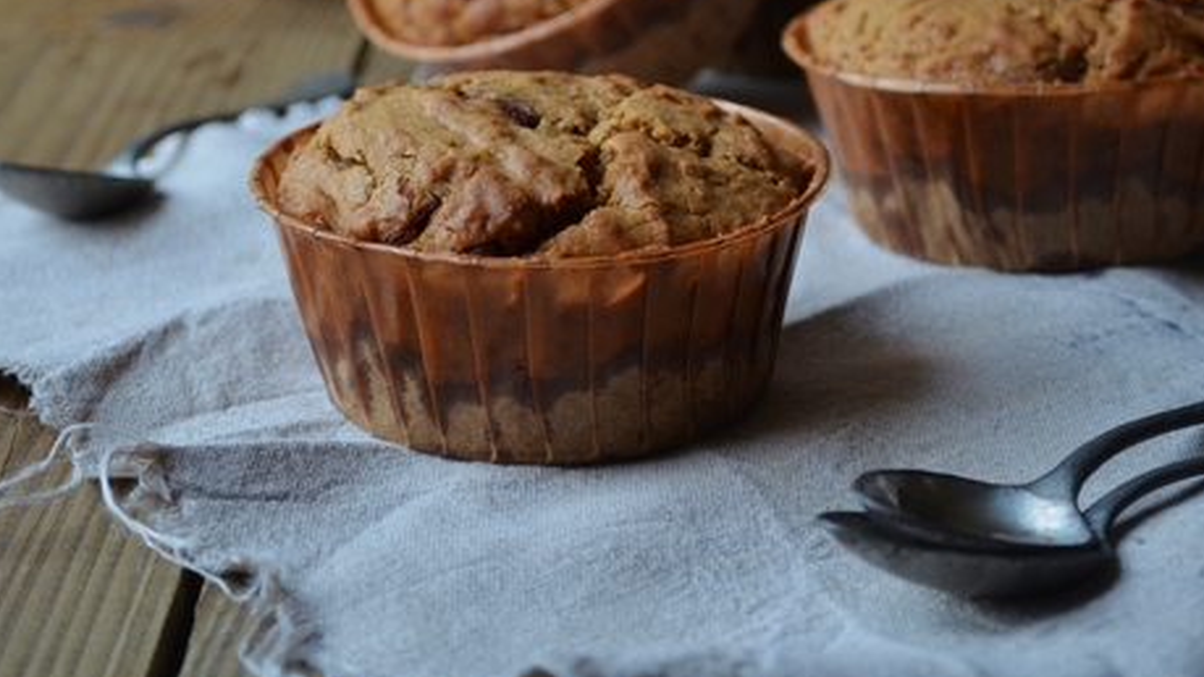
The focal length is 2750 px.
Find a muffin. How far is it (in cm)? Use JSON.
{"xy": [544, 261], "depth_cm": 38.8}
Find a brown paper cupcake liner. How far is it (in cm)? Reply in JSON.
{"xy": [544, 331], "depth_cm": 39.4}
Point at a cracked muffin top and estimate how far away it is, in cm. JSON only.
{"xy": [536, 166], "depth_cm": 40.3}
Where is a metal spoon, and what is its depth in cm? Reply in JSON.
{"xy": [1068, 478], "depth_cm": 38.5}
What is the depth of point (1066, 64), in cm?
46.2
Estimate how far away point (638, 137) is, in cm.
41.6
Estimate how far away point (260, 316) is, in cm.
44.7
